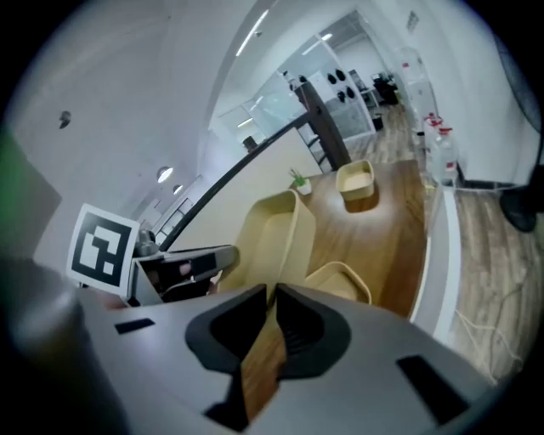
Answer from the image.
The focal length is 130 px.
more distant of the spot at pixel (327, 181) / the spot at pixel (325, 114) = spot at pixel (325, 114)
closer to camera (the spot at pixel (229, 181) vs the spot at pixel (322, 246)) = spot at pixel (322, 246)
distance from camera to the spot at pixel (154, 202) (inches) = 163.0
